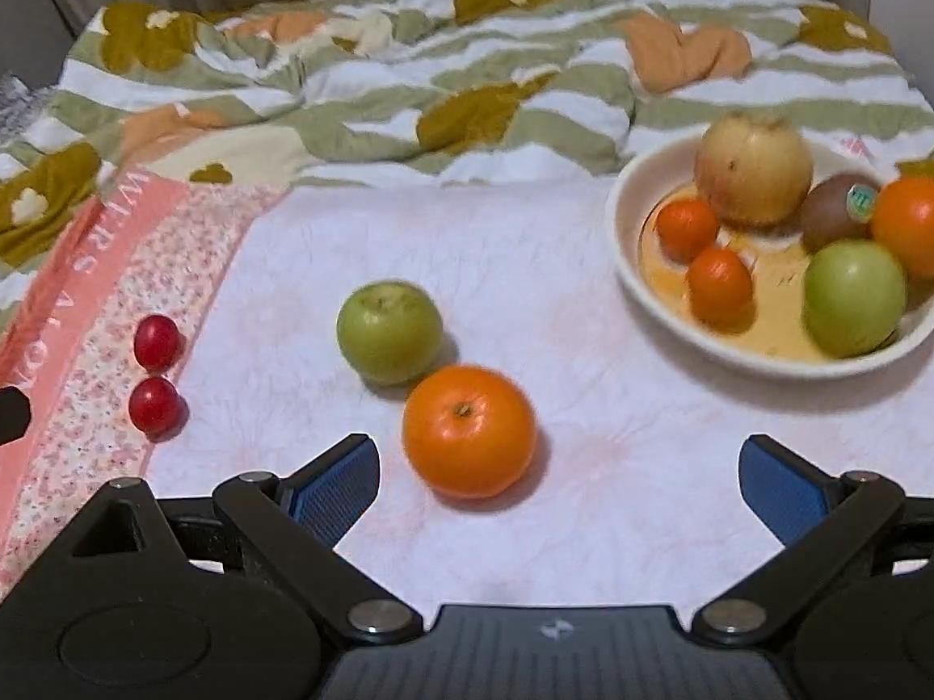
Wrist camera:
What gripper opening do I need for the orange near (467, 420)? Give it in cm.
5.6
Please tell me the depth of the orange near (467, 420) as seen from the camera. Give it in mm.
234
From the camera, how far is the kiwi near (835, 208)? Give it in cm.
30.6
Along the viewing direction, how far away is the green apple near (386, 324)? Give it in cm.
26.9
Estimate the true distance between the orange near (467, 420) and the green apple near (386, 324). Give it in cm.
6.6
